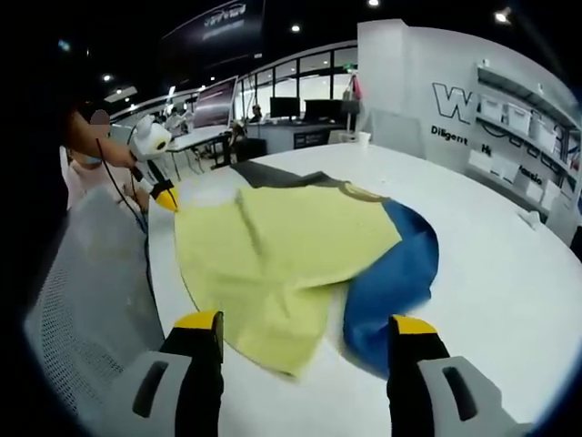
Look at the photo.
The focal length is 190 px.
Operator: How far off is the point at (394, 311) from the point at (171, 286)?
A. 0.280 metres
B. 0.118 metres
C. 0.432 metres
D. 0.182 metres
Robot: A
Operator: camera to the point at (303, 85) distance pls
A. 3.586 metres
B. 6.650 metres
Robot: A
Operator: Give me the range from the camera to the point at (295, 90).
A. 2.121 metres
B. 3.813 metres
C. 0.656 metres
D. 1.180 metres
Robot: B
